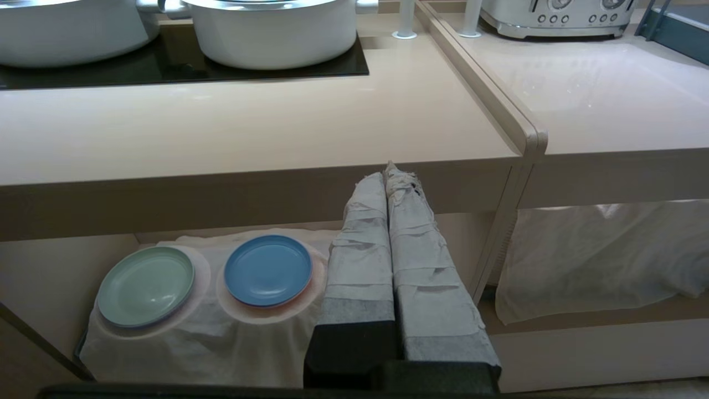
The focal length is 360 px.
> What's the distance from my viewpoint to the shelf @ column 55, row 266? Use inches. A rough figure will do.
Approximately 27 inches.
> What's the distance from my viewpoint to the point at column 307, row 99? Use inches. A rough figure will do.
Approximately 22 inches.
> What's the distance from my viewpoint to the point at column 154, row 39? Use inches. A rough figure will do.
Approximately 30 inches.
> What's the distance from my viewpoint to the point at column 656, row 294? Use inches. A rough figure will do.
Approximately 32 inches.
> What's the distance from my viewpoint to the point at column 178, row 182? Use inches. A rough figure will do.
Approximately 17 inches.
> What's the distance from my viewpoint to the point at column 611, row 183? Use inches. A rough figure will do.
Approximately 19 inches.
